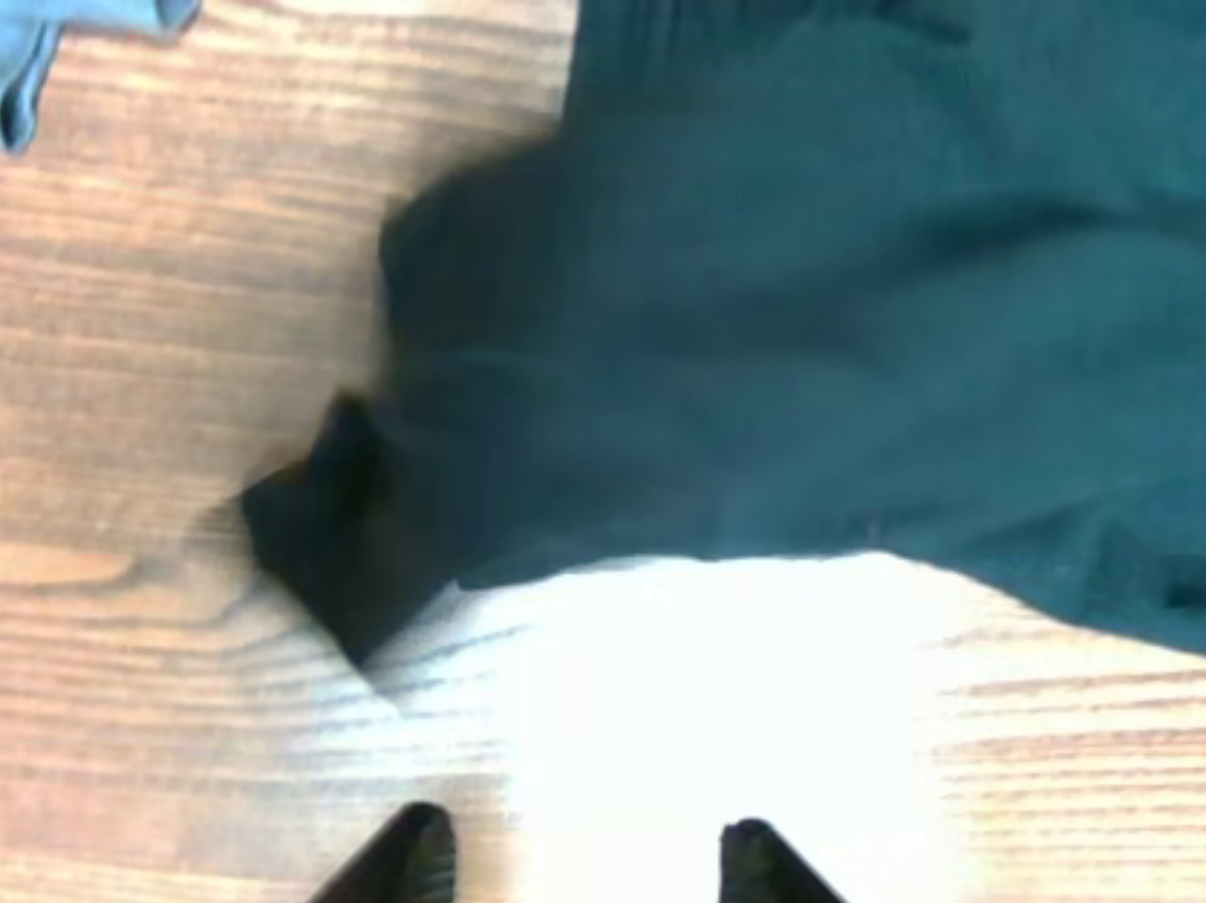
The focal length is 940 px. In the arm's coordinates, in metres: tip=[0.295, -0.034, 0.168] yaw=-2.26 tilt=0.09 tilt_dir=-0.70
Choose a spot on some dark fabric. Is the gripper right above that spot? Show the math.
Dark fabric: pixel (996, 287)
Going straight down, the gripper lands at: (589, 416)
Gap right in the image ~ 0.108 m
Gap up in the image ~ 0.037 m
Image right, in the arm's axes = (cos(yaw), sin(yaw)) = (cos(-2.26), sin(-2.26)) = (-0.636, -0.772)
Image up, in the arm's axes = (-sin(yaw), cos(yaw)) = (0.772, -0.636)
Move = gap right * image right + gap up * image up = 0.108 * (-0.636, -0.772) + 0.037 * (0.772, -0.636) = (-0.040, -0.107) m
Goal = tip + move = (0.295, -0.034) + (-0.040, -0.107) = (0.255, -0.141) m
Distance to move = sqrt((-0.040)**2 + (-0.107)**2) = 0.114 m
Lined up (within 0.02 m)? 0.114 >= 0.02, so no
